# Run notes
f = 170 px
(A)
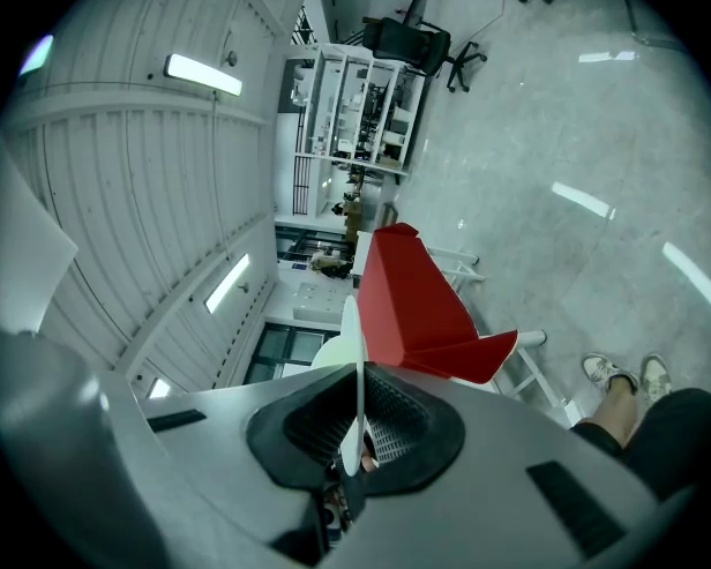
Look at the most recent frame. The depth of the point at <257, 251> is two hundred eighty-eight centimetres.
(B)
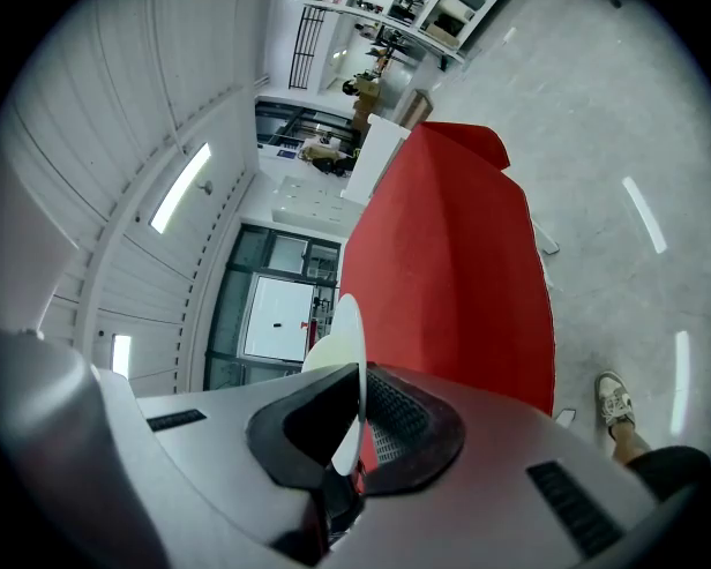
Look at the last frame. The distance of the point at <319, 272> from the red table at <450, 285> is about two hundred seventy-three centimetres.
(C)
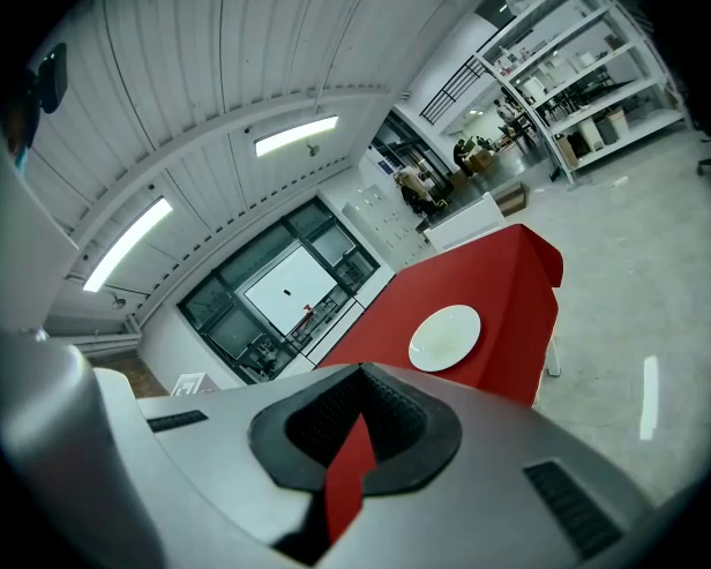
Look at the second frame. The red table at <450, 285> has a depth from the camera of twelve centimetres.
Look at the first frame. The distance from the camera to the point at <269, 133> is two hundred one centimetres.
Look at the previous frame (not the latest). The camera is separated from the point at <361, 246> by thirty-nine centimetres.
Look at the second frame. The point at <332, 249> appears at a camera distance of two hundred ninety-four centimetres.
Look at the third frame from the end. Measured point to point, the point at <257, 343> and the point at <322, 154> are three hundred fourteen centimetres apart.
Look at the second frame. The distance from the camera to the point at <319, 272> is two hundred seventy-seven centimetres.
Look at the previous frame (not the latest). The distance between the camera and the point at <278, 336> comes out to one hundred eighty-nine centimetres.
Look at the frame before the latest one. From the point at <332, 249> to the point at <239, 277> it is one hundred fifty-six centimetres.
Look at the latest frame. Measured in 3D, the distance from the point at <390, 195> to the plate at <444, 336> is three hundred thirty-five centimetres.
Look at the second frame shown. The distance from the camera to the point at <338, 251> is two hundred ninety-three centimetres.
